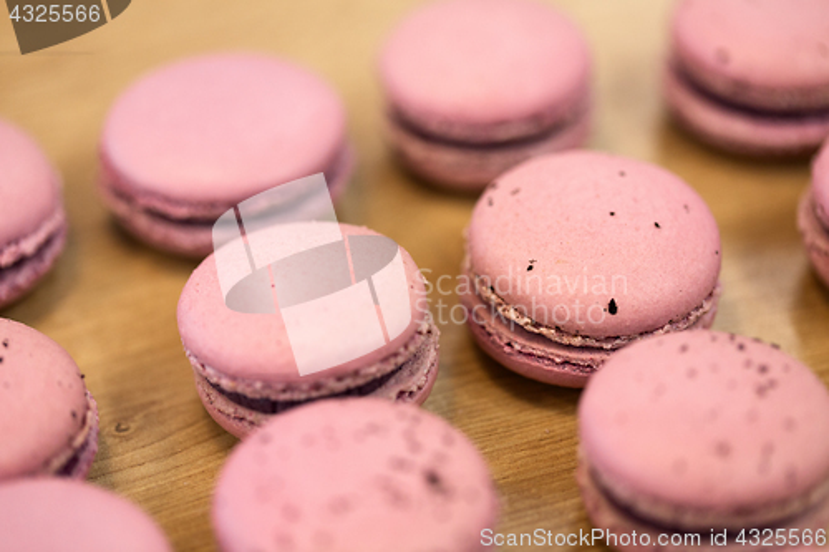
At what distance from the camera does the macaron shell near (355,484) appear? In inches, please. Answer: 8.3 inches
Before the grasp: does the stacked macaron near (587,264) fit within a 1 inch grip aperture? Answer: no
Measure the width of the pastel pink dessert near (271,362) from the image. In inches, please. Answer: 1.7 inches
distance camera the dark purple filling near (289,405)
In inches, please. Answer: 9.4 inches
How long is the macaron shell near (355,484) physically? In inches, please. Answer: 1.7 inches
